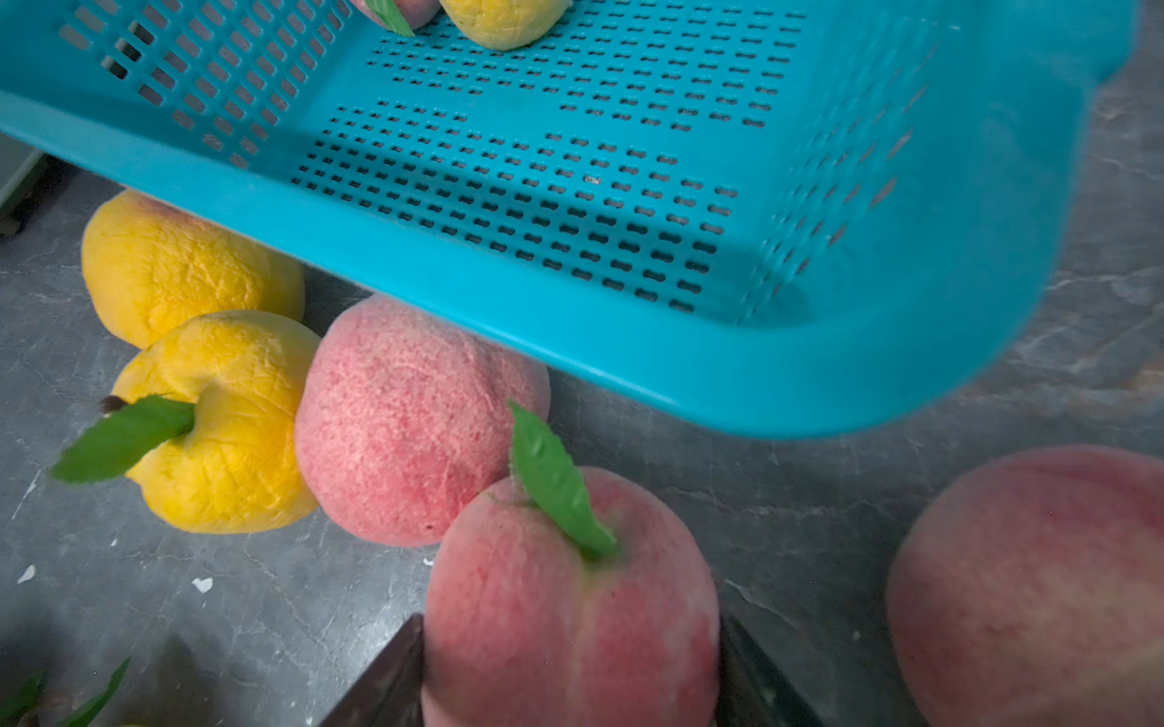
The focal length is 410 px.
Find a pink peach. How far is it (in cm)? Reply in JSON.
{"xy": [564, 640], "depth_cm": 7.5}
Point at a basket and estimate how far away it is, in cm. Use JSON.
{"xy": [741, 205], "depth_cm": 17.3}
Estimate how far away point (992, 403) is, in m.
0.13
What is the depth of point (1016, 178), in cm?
5.2
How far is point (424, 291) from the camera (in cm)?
6.8
